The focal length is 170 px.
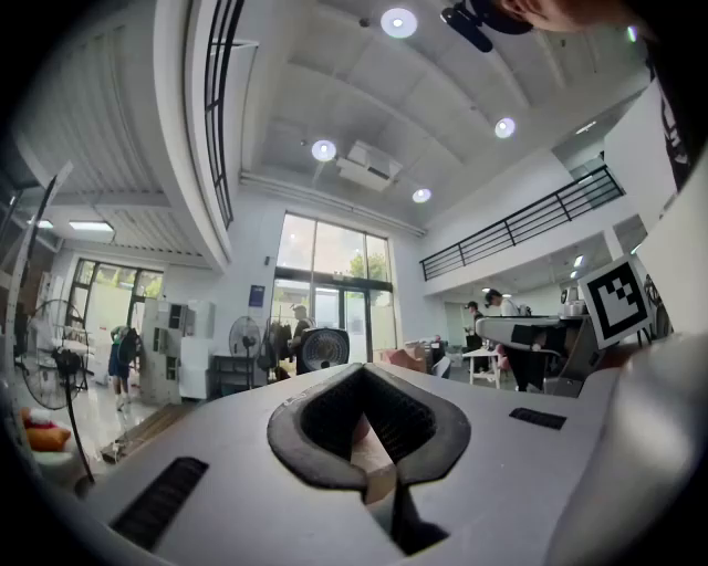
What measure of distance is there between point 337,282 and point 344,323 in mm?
1077

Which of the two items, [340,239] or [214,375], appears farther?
[340,239]

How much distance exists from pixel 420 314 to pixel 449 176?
4605 millimetres

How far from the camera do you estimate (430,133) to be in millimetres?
3292

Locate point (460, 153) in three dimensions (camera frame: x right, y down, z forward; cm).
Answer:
(292.7, -374.8, 371.9)

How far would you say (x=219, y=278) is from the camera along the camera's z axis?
110.43 inches

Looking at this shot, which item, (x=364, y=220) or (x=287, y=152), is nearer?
(x=287, y=152)

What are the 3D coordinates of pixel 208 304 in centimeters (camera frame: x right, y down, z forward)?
(-265.2, 39.9, 234.9)

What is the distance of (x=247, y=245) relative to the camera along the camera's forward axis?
327.1 cm

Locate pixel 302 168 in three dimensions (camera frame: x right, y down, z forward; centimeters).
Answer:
(-164.1, -326.4, 415.1)

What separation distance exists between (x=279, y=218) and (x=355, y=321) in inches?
130.54

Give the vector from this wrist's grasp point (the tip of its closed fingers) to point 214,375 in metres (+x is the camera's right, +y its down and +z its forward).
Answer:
(-2.516, 1.561, 2.018)

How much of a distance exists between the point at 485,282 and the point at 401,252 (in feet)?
9.172

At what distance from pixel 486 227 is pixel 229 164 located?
619.8cm

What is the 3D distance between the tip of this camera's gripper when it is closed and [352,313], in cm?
434.0

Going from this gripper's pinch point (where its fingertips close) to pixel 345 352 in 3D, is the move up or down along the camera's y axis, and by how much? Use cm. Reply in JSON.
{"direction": "down", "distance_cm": 31.3}

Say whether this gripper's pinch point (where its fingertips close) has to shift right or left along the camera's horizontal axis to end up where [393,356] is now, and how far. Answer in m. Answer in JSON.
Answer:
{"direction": "right", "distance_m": 0.598}

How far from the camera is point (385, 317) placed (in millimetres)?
4840

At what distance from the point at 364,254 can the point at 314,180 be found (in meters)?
2.564

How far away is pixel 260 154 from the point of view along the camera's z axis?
343.2 centimetres

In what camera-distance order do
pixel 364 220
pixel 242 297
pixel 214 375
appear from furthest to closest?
pixel 364 220 → pixel 242 297 → pixel 214 375

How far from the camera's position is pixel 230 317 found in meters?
2.724

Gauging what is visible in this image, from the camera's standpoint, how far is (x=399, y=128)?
3.279m

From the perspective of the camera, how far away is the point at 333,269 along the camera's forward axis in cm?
445.9

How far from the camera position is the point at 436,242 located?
5.380 m

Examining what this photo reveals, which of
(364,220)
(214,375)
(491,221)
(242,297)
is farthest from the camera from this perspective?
(364,220)
